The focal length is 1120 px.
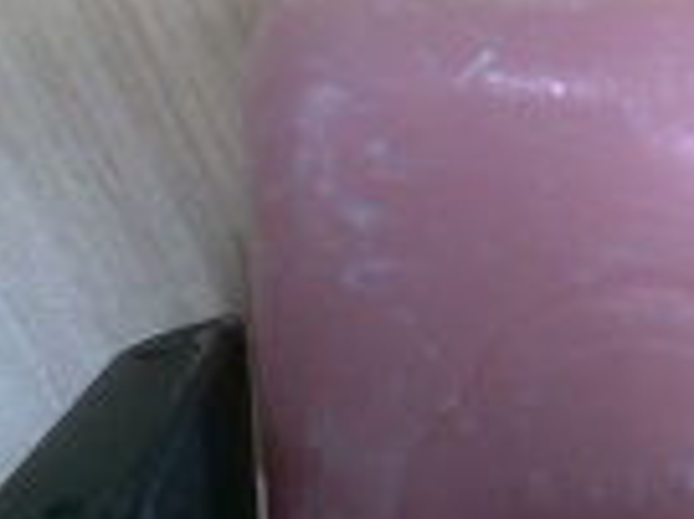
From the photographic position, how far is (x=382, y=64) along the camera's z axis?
0.07 meters

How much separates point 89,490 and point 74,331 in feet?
0.14

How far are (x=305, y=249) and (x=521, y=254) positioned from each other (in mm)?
13

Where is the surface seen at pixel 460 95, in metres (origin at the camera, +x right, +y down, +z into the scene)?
(0.007, -0.010, 0.066)

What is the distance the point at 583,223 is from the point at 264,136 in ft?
0.07

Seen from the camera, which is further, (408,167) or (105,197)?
(105,197)

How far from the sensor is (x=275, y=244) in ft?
0.23

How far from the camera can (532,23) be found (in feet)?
0.22

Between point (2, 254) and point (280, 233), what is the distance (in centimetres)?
4.6

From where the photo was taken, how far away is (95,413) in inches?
3.06

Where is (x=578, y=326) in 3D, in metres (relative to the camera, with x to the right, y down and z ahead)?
(0.014, 0.004, 0.068)

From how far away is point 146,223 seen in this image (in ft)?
0.35

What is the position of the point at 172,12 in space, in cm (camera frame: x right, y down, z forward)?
(-1.4, -2.1, 10.1)

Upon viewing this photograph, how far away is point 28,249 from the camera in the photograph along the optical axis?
10.8cm

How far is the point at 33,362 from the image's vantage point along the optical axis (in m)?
0.11

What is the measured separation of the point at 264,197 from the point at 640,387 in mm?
26

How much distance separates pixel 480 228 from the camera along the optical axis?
0.222ft

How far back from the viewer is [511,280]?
0.07 m
